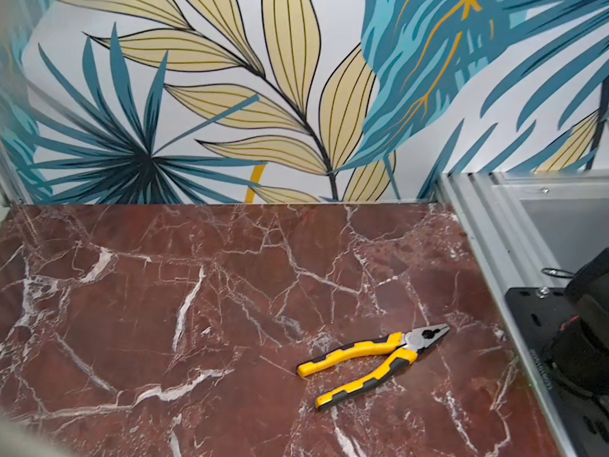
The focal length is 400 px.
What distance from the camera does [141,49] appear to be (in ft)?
1.70

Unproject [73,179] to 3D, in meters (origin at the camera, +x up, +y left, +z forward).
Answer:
(0.085, 0.406, 0.634)

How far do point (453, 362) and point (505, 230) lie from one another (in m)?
0.23

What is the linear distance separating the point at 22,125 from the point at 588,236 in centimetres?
83.1

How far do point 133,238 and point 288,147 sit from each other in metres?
0.28

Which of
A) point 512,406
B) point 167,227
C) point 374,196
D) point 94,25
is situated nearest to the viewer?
point 512,406

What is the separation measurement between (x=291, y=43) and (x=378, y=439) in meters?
0.45

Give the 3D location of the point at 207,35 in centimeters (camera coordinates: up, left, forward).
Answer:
(23.4, 12.9, 52.2)

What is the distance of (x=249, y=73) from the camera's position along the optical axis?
1.845 ft

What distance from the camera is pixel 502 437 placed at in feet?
1.42

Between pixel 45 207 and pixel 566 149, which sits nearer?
pixel 45 207

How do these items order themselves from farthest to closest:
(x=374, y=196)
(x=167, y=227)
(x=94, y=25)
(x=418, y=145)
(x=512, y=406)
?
(x=374, y=196), (x=418, y=145), (x=167, y=227), (x=94, y=25), (x=512, y=406)

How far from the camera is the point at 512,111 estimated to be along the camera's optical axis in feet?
2.16

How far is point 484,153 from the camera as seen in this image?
700 millimetres

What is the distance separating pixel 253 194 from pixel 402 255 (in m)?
0.26

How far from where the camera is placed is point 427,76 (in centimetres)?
60.3

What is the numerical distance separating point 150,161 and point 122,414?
391 millimetres

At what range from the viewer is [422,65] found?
592 mm

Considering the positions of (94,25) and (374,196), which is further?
(374,196)

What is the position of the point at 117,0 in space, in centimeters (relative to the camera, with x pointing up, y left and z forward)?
(26.7, 23.4, 47.6)

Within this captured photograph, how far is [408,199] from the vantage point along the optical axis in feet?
2.45

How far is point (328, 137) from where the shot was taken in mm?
646

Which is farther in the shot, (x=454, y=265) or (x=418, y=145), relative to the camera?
(x=418, y=145)
